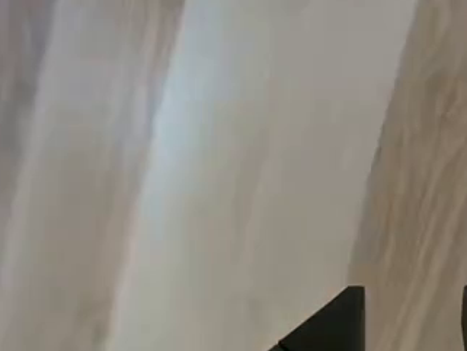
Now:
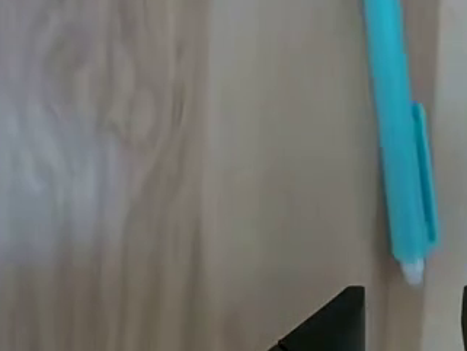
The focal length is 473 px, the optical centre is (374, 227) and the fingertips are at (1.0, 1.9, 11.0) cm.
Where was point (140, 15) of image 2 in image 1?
out of view
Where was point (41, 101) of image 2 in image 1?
[420, 103]
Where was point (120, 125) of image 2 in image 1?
[451, 120]
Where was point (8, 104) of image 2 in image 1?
[405, 102]
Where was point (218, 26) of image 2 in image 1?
out of view
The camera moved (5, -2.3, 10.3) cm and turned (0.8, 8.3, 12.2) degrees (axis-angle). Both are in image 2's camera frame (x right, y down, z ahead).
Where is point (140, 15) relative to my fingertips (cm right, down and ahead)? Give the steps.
Same point in image 1: out of view, so can't triangulate
Depth ≈ 10.4 cm
Right of the camera = (x - centre x) * depth / focal length = (140 - 374) * 10.4 / 473 = -5.1 cm
Down from the camera = (y - centre y) * depth / focal length = (15 - 227) * 10.4 / 473 = -4.7 cm
From the fingertips = (right, down, depth) - fingertips = (-5.1, -4.7, 10.4) - (1.0, 1.9, 11.0) = (-6.1, -6.6, -0.6) cm
Between the fingers? no
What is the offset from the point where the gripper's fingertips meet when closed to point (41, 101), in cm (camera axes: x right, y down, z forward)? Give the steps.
Same point in image 1: (420, 103)
Lens distortion: small
With the camera's turn undone = (420, 103) rotated by (-0.8, -8.3, -12.2) degrees = (325, 110)
Parallax in x = 325 - 41 = 284 px
Pixels from centre = 325 - 374 = -49 px
Depth = (focal length * move right - pixels from centre * move ahead) / parallax = (473 * 5 - (-49) * 10.3) / 284 = (2365 - (-504.7)) / 284 = 2869.7 / 284 = 10.1 cm
Right of the camera = (x - centre x) * depth / focal length = (41 - 374) * 10.1 / 473 = -7.1 cm
Down from the camera = (y - centre y) * depth / focal length = (101 - 227) * 10.1 / 473 = -2.7 cm
From the fingertips = (right, down, depth) - fingertips = (-7.1, -2.7, 10.1) - (1.0, 1.9, 11.0) = (-8.1, -4.6, -0.9) cm
Between the fingers? no
